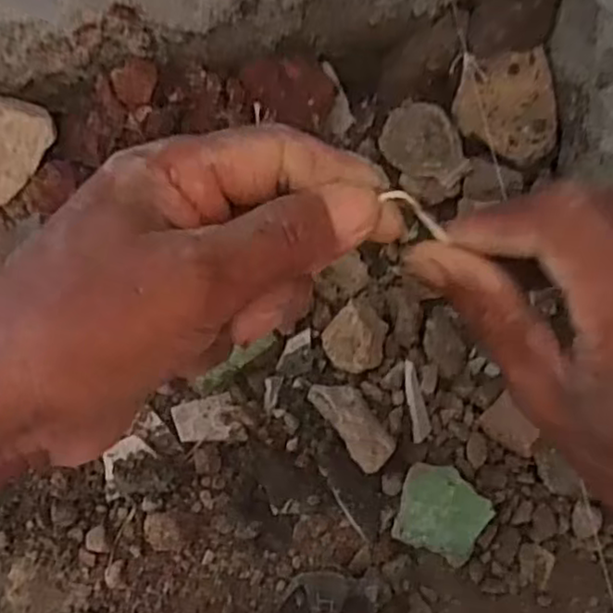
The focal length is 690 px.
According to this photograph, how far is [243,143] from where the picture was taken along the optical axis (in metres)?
0.214

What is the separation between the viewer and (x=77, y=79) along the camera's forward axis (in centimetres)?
66.5

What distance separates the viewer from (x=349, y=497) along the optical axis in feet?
2.046

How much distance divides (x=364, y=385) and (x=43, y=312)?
0.474m

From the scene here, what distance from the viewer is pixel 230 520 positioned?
60.4 centimetres

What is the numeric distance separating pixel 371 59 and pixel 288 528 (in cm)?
47.4

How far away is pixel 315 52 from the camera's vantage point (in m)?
0.721

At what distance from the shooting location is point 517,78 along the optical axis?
70.0 cm

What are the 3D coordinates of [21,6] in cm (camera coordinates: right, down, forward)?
(-20.3, -20.7, 54.5)

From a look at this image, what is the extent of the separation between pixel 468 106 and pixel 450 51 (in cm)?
5.3

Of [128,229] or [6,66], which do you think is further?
[6,66]

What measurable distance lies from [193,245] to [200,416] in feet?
1.474

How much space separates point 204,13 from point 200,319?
48.2cm

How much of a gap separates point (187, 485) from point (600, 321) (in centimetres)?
48.7

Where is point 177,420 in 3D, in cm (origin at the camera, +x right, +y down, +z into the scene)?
(-11.7, 10.7, 61.8)

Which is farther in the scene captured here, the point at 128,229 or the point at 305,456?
the point at 305,456

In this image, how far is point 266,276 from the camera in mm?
202

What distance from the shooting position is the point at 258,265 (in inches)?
7.82

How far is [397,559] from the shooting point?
0.606 meters

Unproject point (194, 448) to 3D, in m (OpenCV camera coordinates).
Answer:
(-0.101, 0.132, 0.613)
